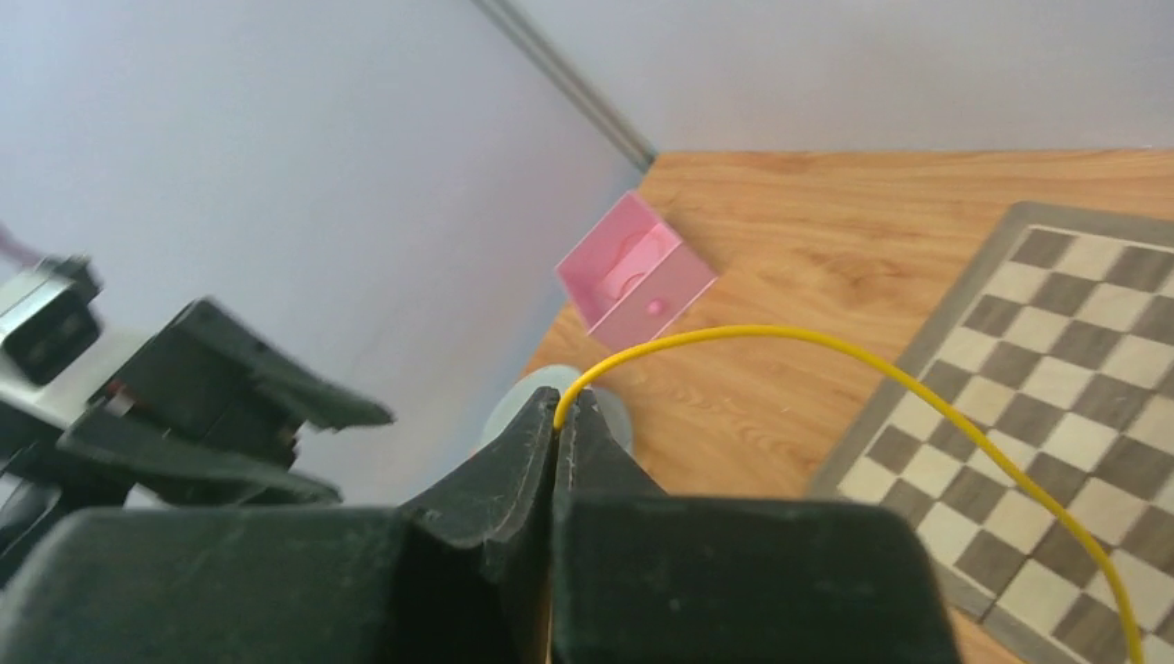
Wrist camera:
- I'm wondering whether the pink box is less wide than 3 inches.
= no
